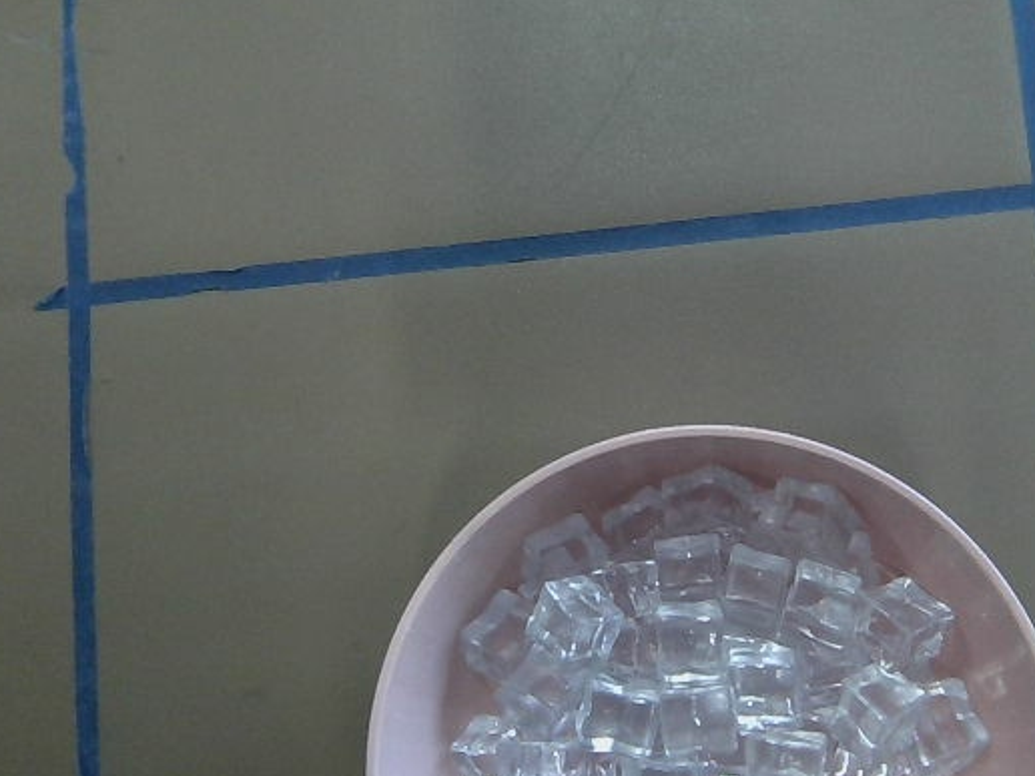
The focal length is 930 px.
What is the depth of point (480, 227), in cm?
38.7
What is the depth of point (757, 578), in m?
0.313
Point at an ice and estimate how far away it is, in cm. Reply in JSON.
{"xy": [759, 576], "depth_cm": 31.3}
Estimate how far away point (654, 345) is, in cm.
37.7
